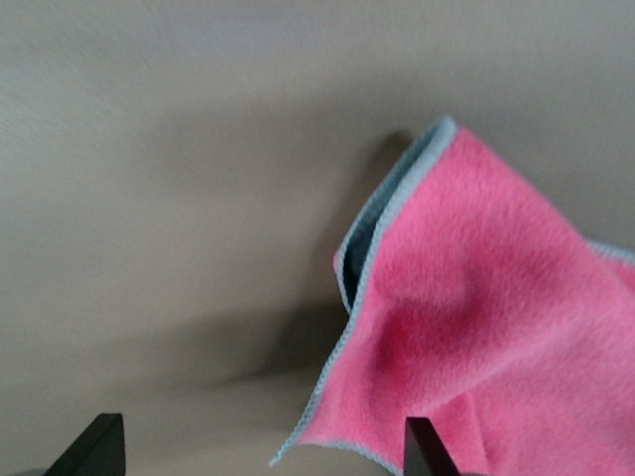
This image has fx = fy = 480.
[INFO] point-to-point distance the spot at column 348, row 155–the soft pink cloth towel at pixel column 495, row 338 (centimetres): 9
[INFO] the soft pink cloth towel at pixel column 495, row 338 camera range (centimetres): 18
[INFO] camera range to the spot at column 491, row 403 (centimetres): 22
